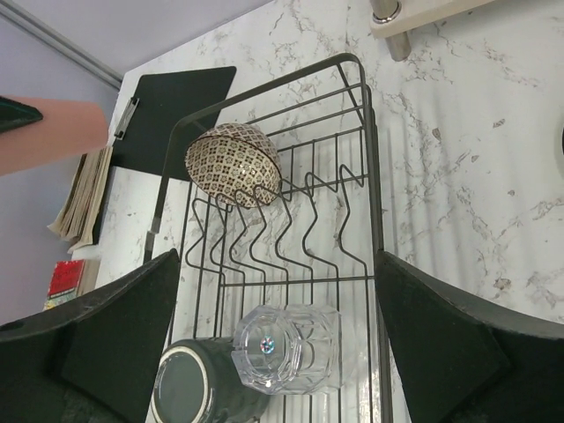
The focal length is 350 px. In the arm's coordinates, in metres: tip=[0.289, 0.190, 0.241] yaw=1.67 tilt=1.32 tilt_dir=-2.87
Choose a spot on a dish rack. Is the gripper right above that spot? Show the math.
Dish rack: at (304, 248)
Going straight down, the gripper lands at: (411, 313)
Offset right in the image ≈ -0.109 m
Offset up in the image ≈ 0.081 m
Image right, in the arm's axes = (cos(yaw), sin(yaw)) = (cos(1.67), sin(1.67)) = (-0.099, 0.995)
Image up, in the arm's axes = (-sin(yaw), cos(yaw)) = (-0.995, -0.099)
Move = offset right × image right + offset up × image up = -0.109 × (-0.099, 0.995) + 0.081 × (-0.995, -0.099) = (-0.070, -0.116) m
New position = tip + move = (0.289, 0.190) + (-0.070, -0.116) = (0.219, 0.074) m
Distance to move = √((-0.070)² + (-0.116)²) = 0.135 m
Lined up (within 0.02 m)? 0.135 ≥ 0.02, so no
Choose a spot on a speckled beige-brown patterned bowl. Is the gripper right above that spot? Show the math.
Speckled beige-brown patterned bowl: at (233, 159)
Going straight down, the gripper lands at: (411, 313)
Offset right in the image ≈ -0.138 m
Offset up in the image ≈ 0.162 m
Image right, in the arm's axes = (cos(yaw), sin(yaw)) = (cos(1.67), sin(1.67)) = (-0.099, 0.995)
Image up, in the arm's axes = (-sin(yaw), cos(yaw)) = (-0.995, -0.099)
Move = offset right × image right + offset up × image up = -0.138 × (-0.099, 0.995) + 0.162 × (-0.995, -0.099) = (-0.148, -0.153) m
New position = tip + move = (0.289, 0.190) + (-0.148, -0.153) = (0.141, 0.037) m
Distance to move = √((-0.148)² + (-0.153)²) = 0.213 m
Lined up (within 0.02 m)? 0.213 ≥ 0.02, so no
